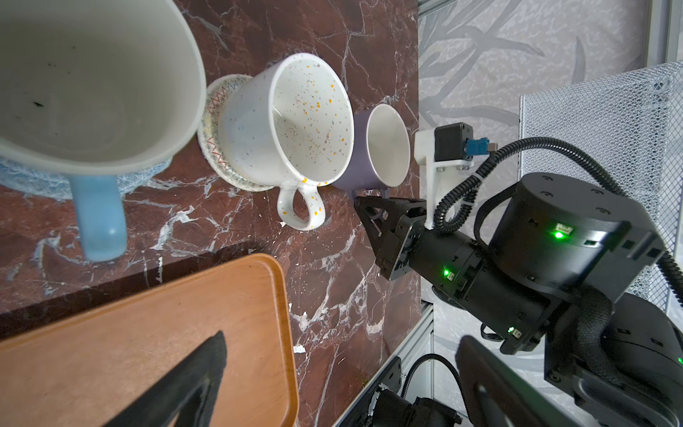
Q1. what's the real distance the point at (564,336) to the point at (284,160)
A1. My estimate is 22.6 centimetres.

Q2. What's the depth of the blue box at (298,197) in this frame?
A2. No blue box in view, so I can't say.

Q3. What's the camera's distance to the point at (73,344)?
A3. I'd say 15.8 centimetres.

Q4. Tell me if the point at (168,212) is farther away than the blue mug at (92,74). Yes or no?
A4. yes

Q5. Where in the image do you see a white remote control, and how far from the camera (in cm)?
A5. I don't see the white remote control anywhere in the frame.

